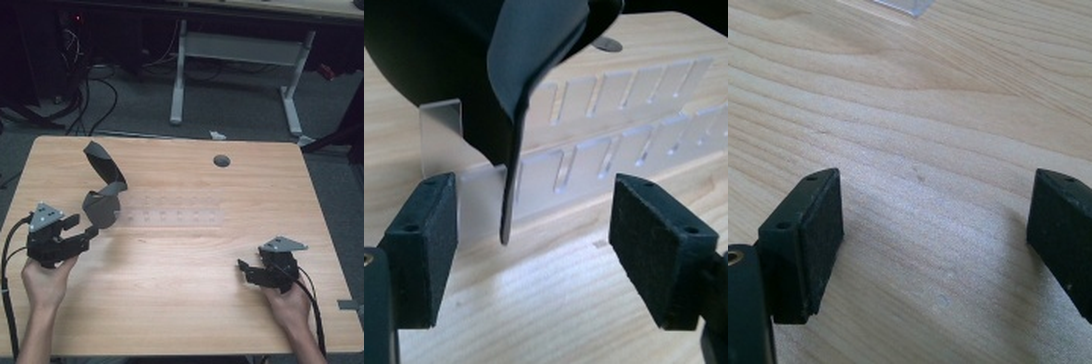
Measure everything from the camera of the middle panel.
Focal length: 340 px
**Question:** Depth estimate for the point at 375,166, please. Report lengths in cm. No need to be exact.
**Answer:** 25 cm.

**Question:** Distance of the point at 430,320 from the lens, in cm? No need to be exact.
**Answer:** 8 cm.

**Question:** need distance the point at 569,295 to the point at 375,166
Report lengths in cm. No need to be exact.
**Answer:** 17 cm.

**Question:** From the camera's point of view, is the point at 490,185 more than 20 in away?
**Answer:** No.

